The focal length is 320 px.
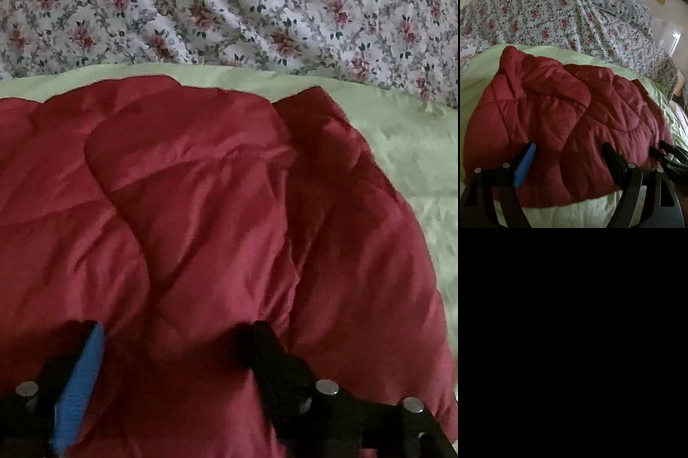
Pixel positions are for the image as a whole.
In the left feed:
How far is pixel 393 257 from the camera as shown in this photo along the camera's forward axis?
133 millimetres

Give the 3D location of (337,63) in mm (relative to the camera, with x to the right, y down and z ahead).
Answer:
(199, -282, 469)

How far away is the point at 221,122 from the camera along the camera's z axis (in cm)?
19.3

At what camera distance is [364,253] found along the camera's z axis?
13.5cm

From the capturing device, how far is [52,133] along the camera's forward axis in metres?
0.191

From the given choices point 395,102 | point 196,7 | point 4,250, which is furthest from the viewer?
point 395,102

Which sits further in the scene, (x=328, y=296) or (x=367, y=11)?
(x=367, y=11)

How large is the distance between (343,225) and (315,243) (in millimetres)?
17

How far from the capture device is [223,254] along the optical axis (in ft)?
0.426

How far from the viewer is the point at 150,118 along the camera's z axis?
0.199 metres

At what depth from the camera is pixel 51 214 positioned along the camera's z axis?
139 millimetres

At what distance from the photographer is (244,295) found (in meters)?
0.123

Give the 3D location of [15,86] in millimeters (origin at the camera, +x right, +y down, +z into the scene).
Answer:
(-396, -288, 457)

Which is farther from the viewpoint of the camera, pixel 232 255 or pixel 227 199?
pixel 227 199

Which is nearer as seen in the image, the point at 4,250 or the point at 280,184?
the point at 4,250

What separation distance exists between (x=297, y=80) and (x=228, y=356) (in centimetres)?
49.1

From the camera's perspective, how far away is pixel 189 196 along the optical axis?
14.9cm

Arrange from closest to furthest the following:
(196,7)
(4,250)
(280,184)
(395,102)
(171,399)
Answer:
(171,399)
(4,250)
(280,184)
(196,7)
(395,102)

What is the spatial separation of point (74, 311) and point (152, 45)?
0.510m

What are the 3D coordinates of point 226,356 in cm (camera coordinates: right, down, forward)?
(0.0, 4.6, 10.8)

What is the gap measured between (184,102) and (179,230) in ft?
0.399

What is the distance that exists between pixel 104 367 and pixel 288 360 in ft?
0.226

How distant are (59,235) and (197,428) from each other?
0.338ft
